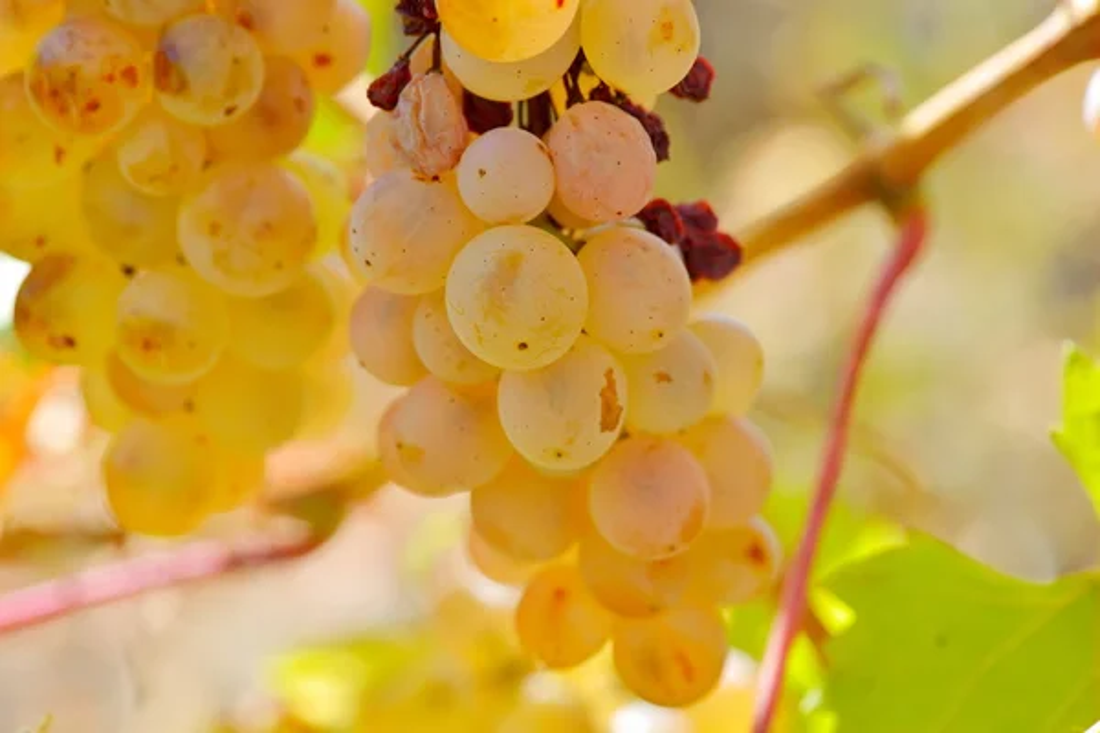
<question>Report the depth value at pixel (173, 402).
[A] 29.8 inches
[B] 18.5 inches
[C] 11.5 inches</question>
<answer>C</answer>
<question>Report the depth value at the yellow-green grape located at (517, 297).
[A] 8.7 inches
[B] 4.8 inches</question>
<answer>A</answer>
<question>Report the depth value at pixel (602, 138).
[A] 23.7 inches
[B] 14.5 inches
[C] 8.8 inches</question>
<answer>C</answer>
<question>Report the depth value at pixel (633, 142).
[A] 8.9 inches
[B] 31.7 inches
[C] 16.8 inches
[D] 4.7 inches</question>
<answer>A</answer>
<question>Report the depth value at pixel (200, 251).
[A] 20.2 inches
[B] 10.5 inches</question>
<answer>B</answer>
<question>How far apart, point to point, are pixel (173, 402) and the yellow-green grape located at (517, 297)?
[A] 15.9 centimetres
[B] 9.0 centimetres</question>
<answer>B</answer>
